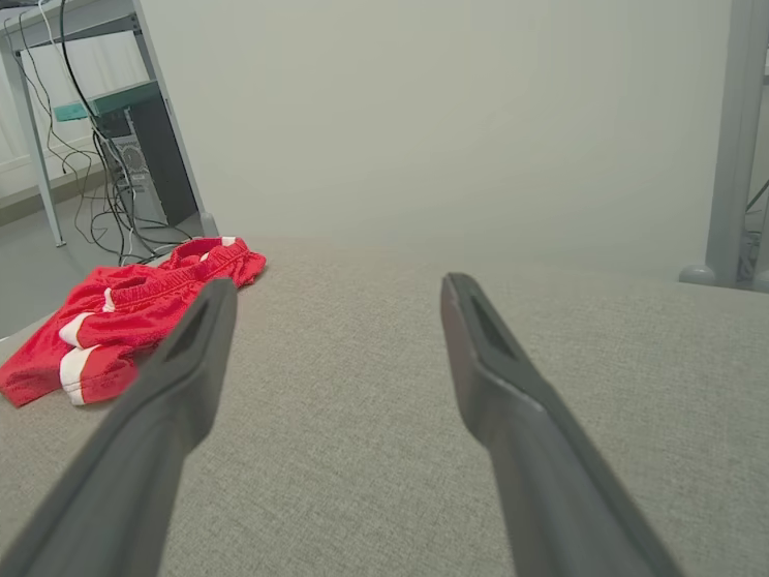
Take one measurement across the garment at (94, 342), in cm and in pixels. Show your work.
True size ≈ 24.1 cm
Opposite edges: (20, 405), (217, 238)
Size in the image = sqrt((217 - 20)^2 + (405 - 238)^2) = 258 px
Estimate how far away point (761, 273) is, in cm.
57.0
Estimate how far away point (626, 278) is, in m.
0.384
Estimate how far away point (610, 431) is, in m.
0.247
